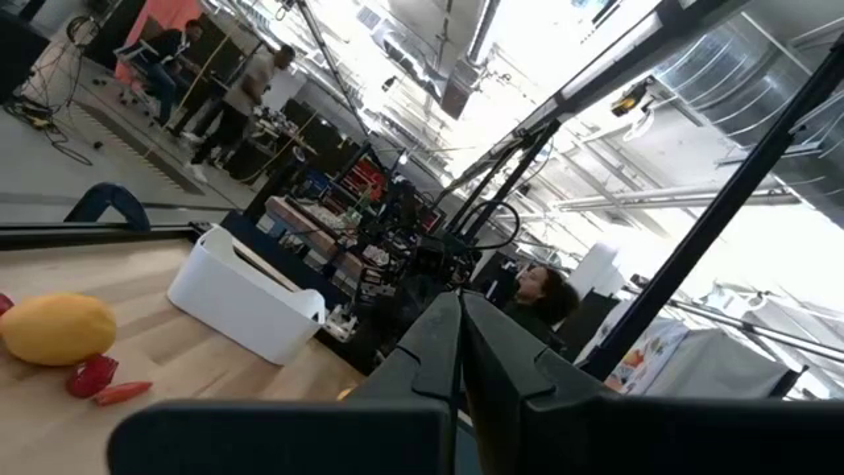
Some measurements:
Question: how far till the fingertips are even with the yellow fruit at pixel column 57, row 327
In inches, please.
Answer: about 7.0 in

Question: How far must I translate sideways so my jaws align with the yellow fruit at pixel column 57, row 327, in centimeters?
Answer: 28.7 cm left

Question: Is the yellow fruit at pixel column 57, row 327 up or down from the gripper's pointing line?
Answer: down

